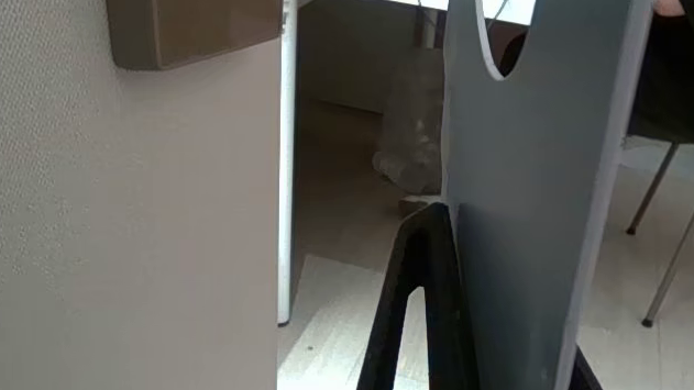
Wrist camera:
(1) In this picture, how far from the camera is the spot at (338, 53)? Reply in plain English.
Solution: The spot at (338, 53) sits 231.6 cm from the camera.
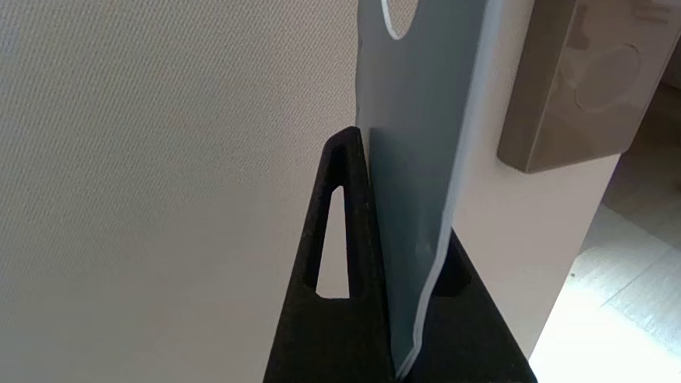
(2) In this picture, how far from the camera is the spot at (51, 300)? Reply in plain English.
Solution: The spot at (51, 300) sits 20.7 cm from the camera.
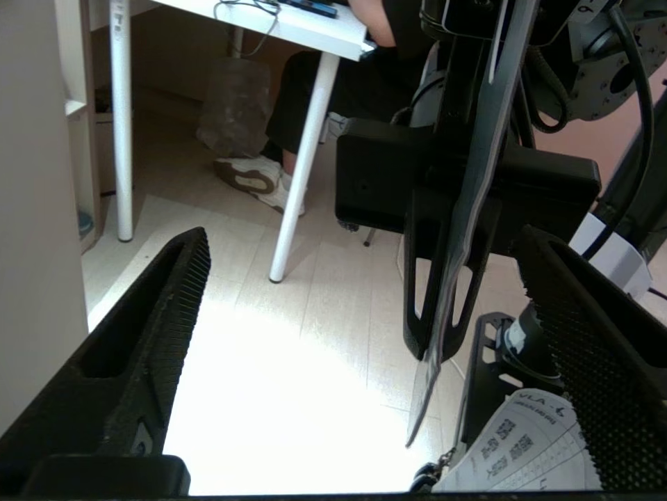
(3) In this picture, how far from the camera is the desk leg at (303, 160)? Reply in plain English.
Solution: The desk leg at (303, 160) sits 113.7 cm from the camera.
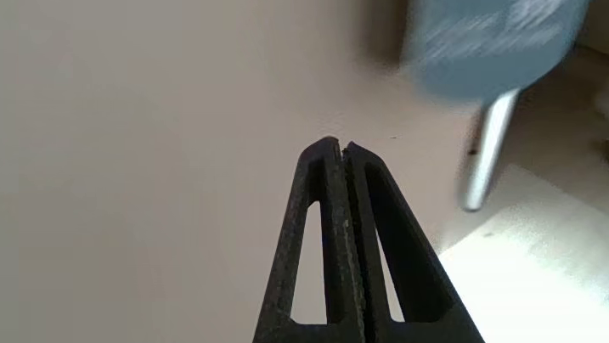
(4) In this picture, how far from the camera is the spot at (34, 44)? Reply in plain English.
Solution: The spot at (34, 44) sits 22.6 cm from the camera.
